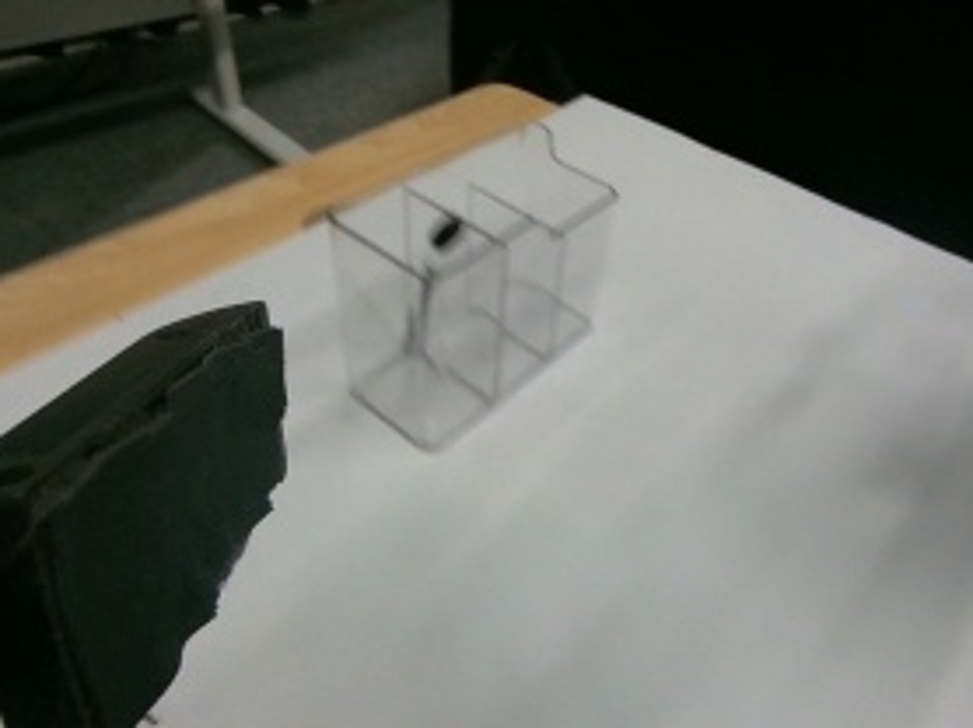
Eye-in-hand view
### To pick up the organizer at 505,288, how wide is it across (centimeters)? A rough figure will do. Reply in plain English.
The organizer at 505,288 has a width of 13 centimeters.

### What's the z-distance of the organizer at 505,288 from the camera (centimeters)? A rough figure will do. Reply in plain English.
The camera sees the organizer at 505,288 at a depth of 32 centimeters.

